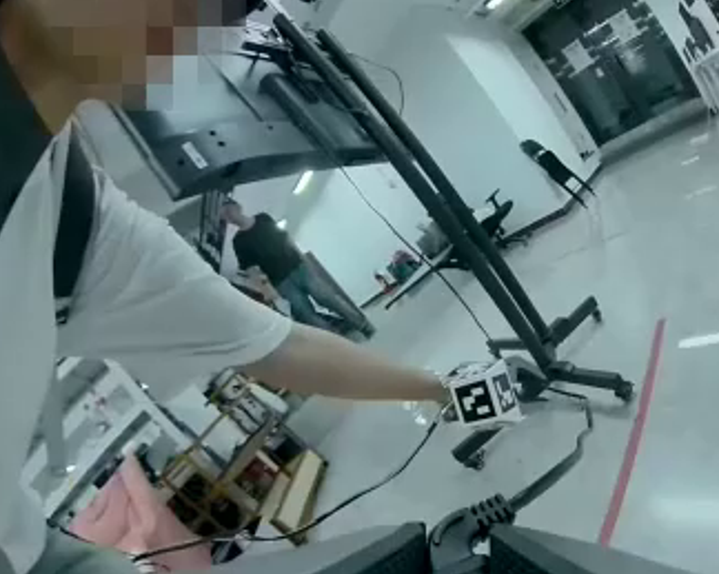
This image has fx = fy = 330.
Work out which of the spot at pixel column 529, row 431 and the spot at pixel column 407, row 118 is closer to the camera.
A) the spot at pixel column 529, row 431
B) the spot at pixel column 407, row 118
A
distance camera the spot at pixel column 433, row 504
A) 57.7 centimetres
B) 95.3 centimetres
C) 157.4 centimetres
D) 34.9 centimetres
B
Along the viewing direction, how far away is the spot at pixel column 245, row 462?
A) 71.5 centimetres
B) 155.6 centimetres
B
How far is the spot at pixel column 704, row 559 from where the picture was taken?
A) 17.2 centimetres
B) 24.2 centimetres
B
